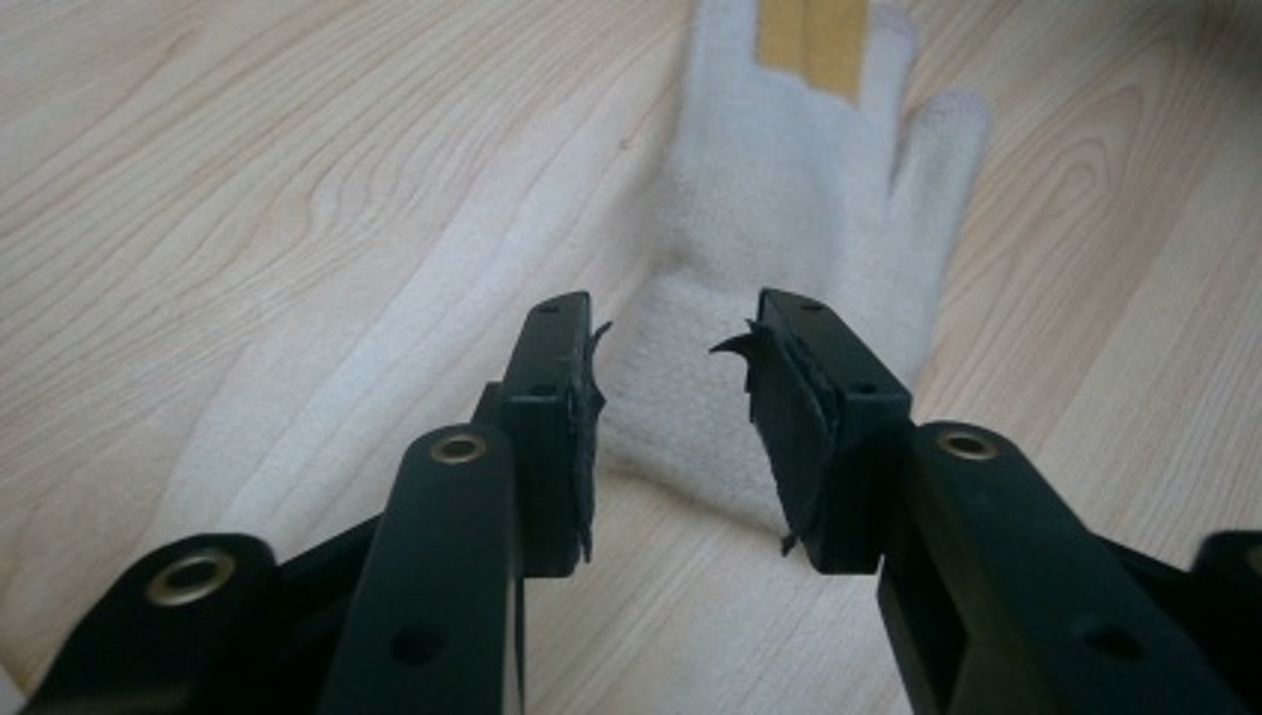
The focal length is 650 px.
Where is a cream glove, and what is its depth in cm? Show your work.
Pixel: (790, 210)
Opposite edges: (643, 219), (940, 296)
Apparent size = √((940 - 643)² + (296 - 219)²) = 307 px
Actual size ≈ 9.5 cm
Depth = focal length × actual size / apparent size = 650 × 9.5 / 307 = 20.1 cm
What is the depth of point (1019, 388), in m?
0.190
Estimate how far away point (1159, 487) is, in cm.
18.5
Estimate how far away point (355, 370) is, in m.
0.165
